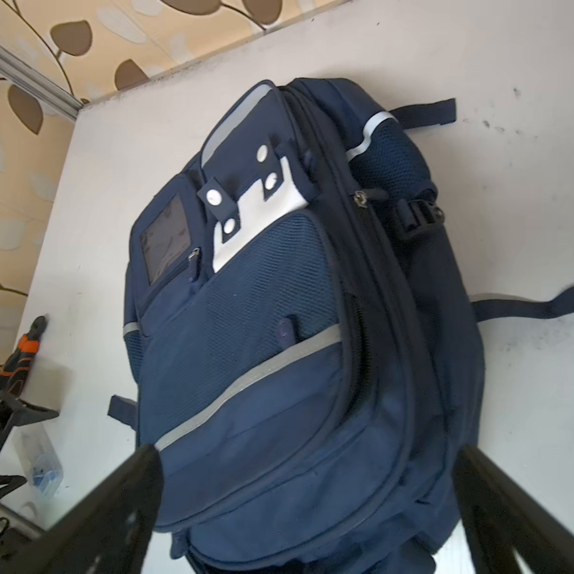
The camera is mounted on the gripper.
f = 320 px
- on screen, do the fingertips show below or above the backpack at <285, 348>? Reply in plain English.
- In the picture, the fingertips are below the backpack at <285, 348>.
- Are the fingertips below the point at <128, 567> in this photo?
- No.
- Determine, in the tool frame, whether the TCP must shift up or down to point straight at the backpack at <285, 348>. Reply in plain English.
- It's down in the gripper's frame.
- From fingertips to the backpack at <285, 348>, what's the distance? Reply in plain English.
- That's about 106 mm.
